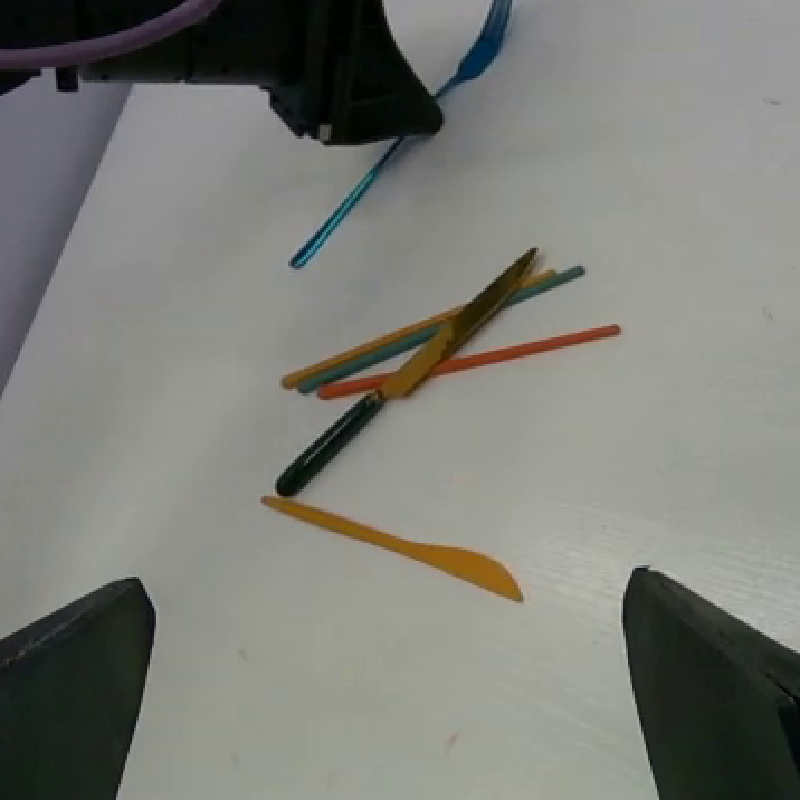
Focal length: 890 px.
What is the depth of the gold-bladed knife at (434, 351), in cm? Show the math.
Actual size ≈ 19.0 cm
Endpoints: (278, 493), (535, 261)
Size in pixels = √((535 - 278)² + (493 - 261)²) = 346 px
Distance = focal length · actual size / size in pixels = 890 · 19.0 / 346 = 48.9 cm
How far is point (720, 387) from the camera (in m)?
0.361
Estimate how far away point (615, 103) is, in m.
0.442
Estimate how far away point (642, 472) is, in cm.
37.2
